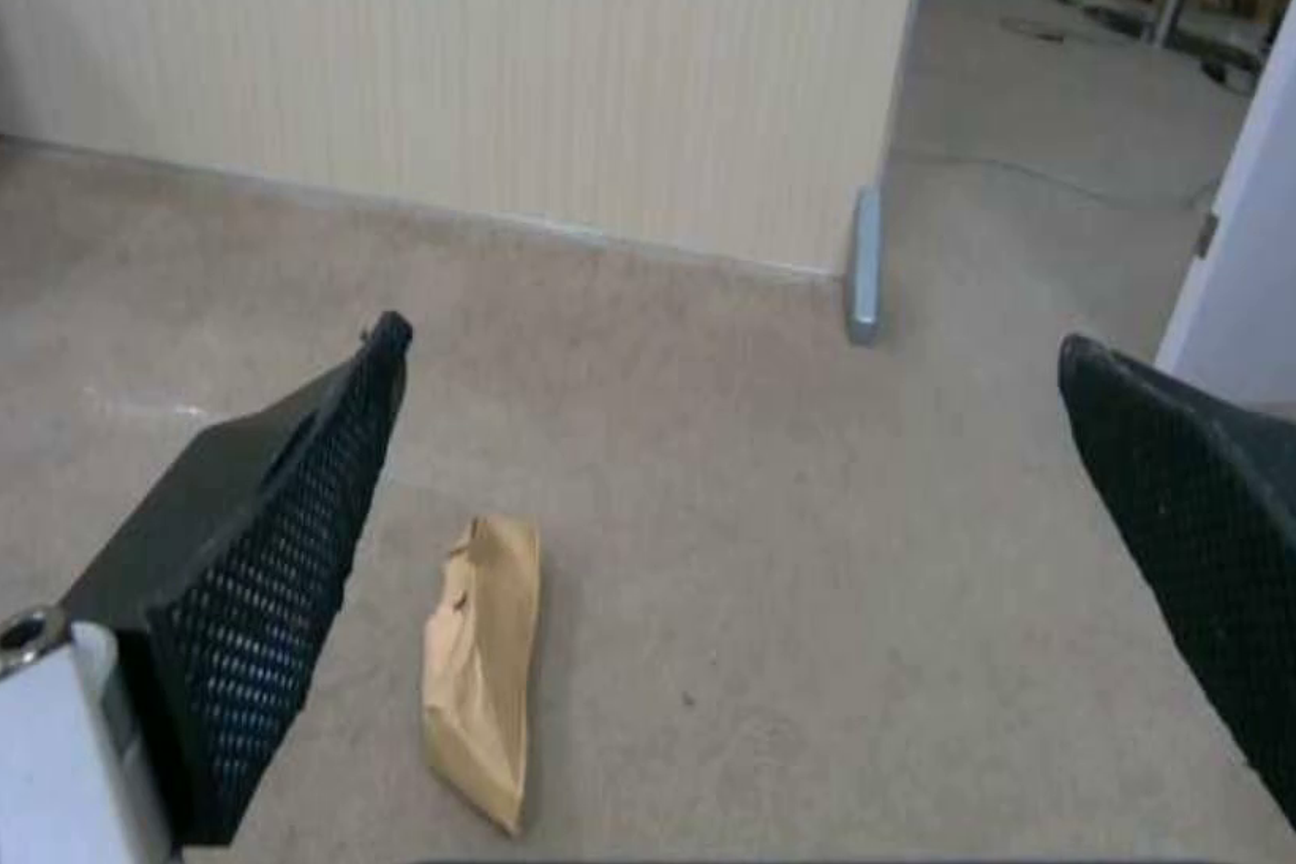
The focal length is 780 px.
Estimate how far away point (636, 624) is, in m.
0.645
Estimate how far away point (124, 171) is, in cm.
106.3
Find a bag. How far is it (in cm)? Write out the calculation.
Position in the image: (482, 665)
Endpoints: (422, 668), (532, 677)
Size in pixels = sqrt((532 - 422)**2 + (677 - 668)**2) = 110 px
Physical size ~ 7.7 cm
Depth = focal length * physical size / size in pixels = 780 * 7.7 / 110 = 54.6 cm
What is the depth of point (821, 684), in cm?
62.4
